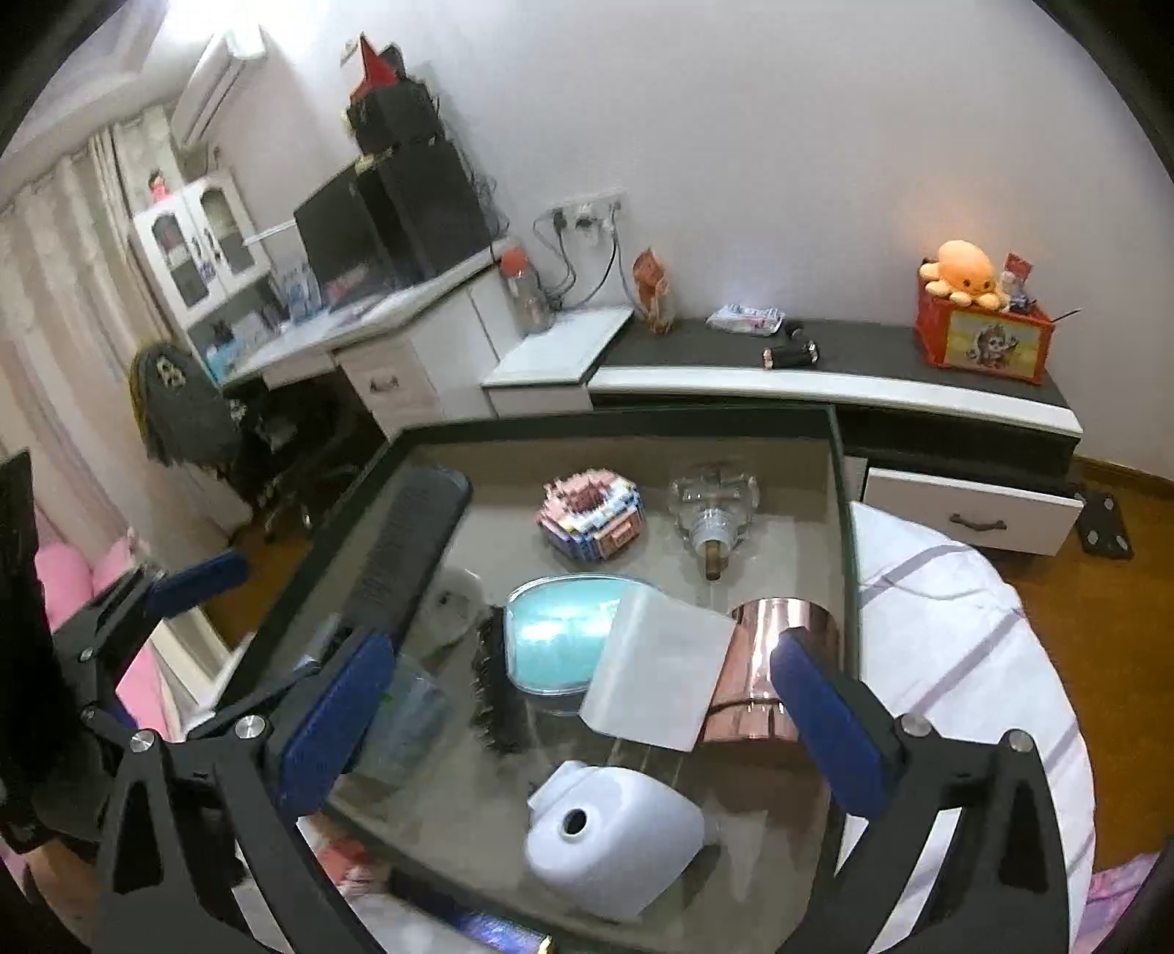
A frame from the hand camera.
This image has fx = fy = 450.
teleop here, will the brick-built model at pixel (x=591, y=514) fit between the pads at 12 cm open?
yes
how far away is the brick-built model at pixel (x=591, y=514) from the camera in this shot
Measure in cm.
23.7 cm
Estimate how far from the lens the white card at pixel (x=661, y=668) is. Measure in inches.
5.7 in
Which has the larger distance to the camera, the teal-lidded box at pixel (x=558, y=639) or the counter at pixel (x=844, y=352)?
the counter
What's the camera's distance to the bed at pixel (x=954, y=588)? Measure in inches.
6.3 in
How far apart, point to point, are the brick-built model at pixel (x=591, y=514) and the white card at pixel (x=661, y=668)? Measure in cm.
10.8 cm
